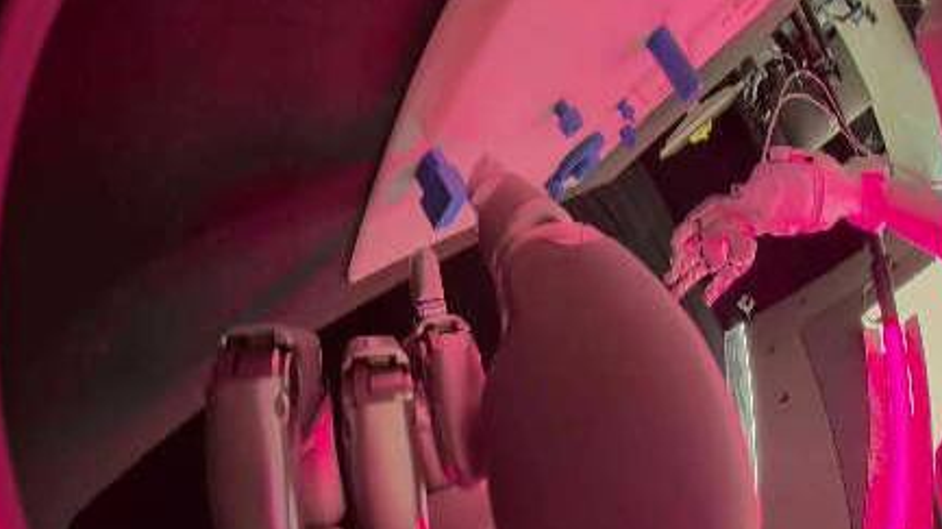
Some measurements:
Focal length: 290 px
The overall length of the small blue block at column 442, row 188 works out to 28 mm.
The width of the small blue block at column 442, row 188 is 19 mm.
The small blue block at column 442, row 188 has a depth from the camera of 124 mm.
